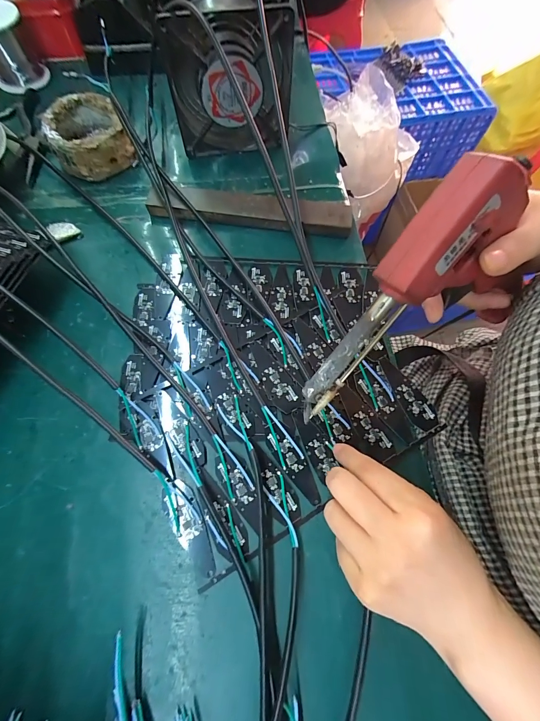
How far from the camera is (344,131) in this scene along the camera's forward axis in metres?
0.56

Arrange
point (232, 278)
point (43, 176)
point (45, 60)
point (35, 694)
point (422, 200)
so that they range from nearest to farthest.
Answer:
point (35, 694) < point (232, 278) < point (43, 176) < point (45, 60) < point (422, 200)

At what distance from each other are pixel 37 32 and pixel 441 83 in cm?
115.2

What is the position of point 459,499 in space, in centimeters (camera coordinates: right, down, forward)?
(15.8, 11.6, 26.3)

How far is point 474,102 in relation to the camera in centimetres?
97.0

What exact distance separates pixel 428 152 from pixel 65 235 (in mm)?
1153

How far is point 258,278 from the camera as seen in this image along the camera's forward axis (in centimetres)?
30.1

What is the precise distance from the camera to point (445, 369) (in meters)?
0.36

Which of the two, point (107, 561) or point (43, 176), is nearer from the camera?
point (107, 561)

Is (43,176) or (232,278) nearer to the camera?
(232,278)

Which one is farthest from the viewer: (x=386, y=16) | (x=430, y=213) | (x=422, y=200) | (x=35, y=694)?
(x=386, y=16)

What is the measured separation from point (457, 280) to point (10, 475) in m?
0.34

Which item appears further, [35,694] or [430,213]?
[35,694]

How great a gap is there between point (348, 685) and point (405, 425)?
0.17 metres

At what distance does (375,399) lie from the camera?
258 millimetres

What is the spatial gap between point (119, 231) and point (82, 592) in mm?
308

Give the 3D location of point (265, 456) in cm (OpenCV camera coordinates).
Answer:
(-0.3, 7.5, 24.5)

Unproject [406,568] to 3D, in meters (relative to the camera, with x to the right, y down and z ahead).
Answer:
(0.072, 0.110, 0.166)

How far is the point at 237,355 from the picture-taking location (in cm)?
26.6

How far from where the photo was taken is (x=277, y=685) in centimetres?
18.6

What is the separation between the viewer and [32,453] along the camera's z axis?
9.52 inches

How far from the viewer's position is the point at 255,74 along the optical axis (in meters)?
0.30
